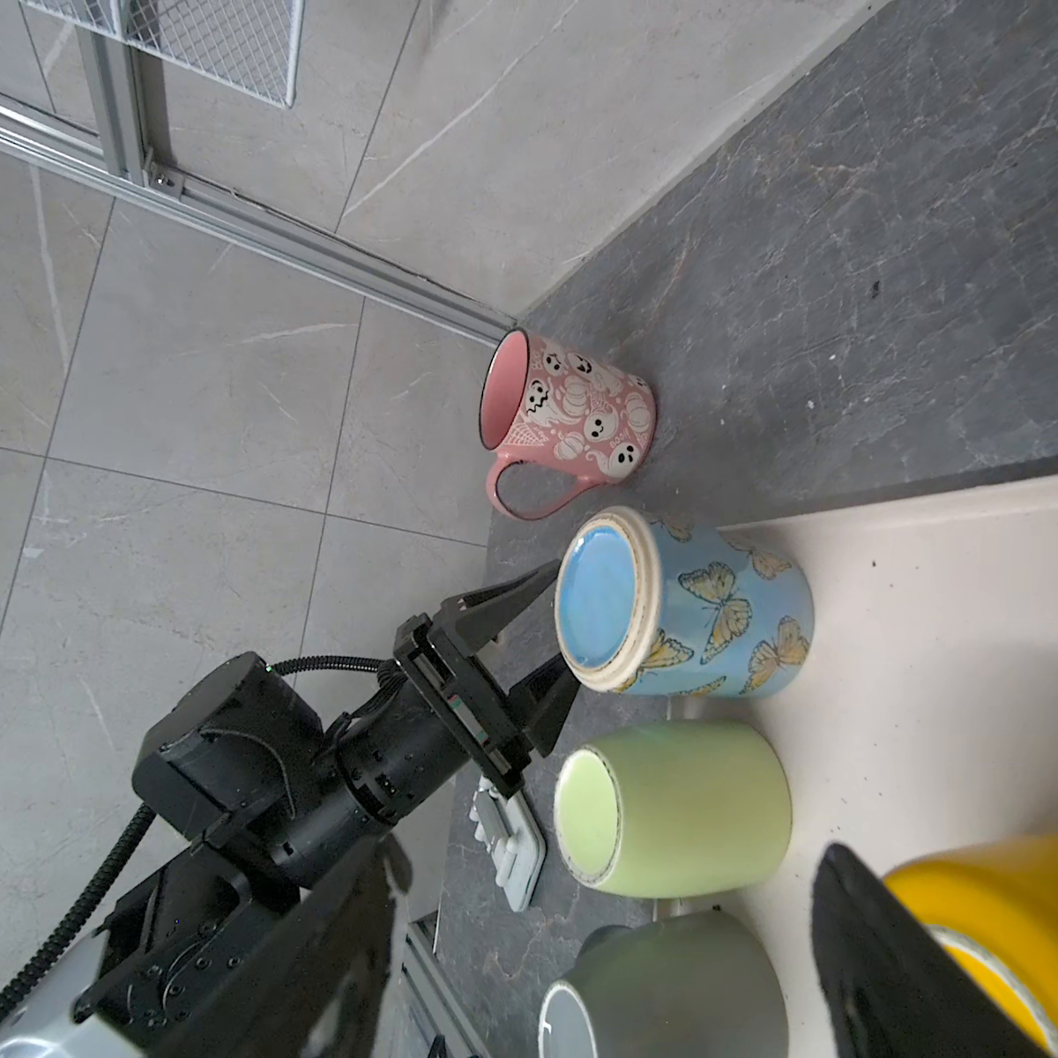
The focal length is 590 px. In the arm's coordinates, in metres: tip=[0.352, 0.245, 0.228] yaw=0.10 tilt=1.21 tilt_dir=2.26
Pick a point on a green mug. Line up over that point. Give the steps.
Green mug: pixel (671, 813)
Where the gripper would land: (1010, 840)
Offset right in the image ≈ -0.139 m
Offset up in the image ≈ 0.008 m
Image right, in the arm's axes = (cos(yaw), sin(yaw)) = (cos(0.10), sin(0.10)) = (0.995, 0.100)
Image up, in the arm's axes = (-sin(yaw), cos(yaw)) = (-0.100, 0.995)
Move = offset right × image right + offset up × image up = -0.139 × (0.995, 0.100) + 0.008 × (-0.100, 0.995) = (-0.139, -0.006) m
Target = tip + move = (0.352, 0.245) + (-0.139, -0.006) = (0.213, 0.239) m
Distance to move = √((-0.139)² + (-0.006)²) = 0.139 m
Lined up before moving (within 0.02 m)? 0.139 ≥ 0.02, so no
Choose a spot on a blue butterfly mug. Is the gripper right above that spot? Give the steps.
Blue butterfly mug: pixel (682, 607)
Where the gripper would land: (1010, 840)
Offset right in the image ≈ -0.100 m
Offset up in the image ≈ 0.085 m
Image right, in the arm's axes = (cos(yaw), sin(yaw)) = (cos(0.10), sin(0.10)) = (0.995, 0.100)
Image up, in the arm's axes = (-sin(yaw), cos(yaw)) = (-0.100, 0.995)
Move = offset right × image right + offset up × image up = -0.100 × (0.995, 0.100) + 0.085 × (-0.100, 0.995) = (-0.108, 0.075) m
Target = tip + move = (0.352, 0.245) + (-0.108, 0.075) = (0.244, 0.320) m
Distance to move = √((-0.108)² + 0.075²) = 0.131 m
Lined up (within 0.02 m)? 0.131 ≥ 0.02, so no
